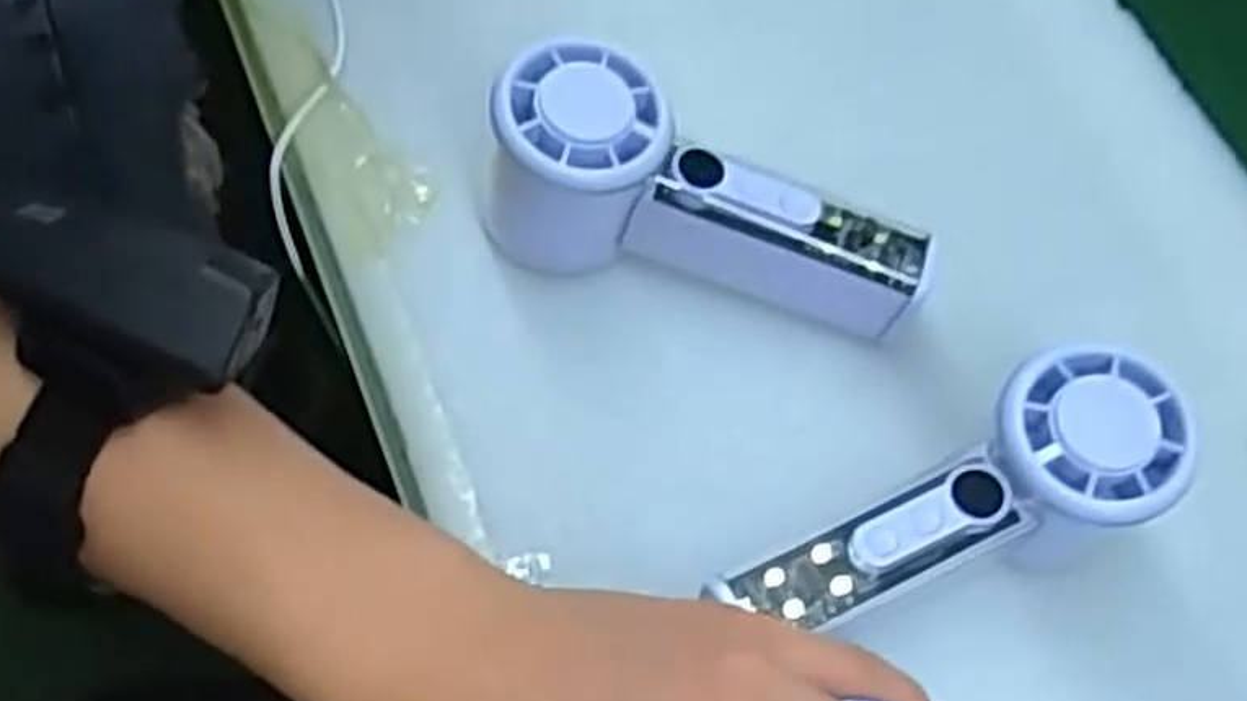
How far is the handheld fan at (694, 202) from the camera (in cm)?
41.4
